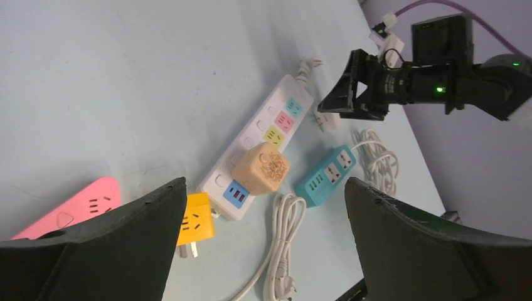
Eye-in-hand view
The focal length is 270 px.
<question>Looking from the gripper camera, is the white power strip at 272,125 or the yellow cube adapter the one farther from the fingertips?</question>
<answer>the white power strip</answer>
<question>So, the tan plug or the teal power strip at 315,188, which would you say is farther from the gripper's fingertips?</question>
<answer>the teal power strip</answer>
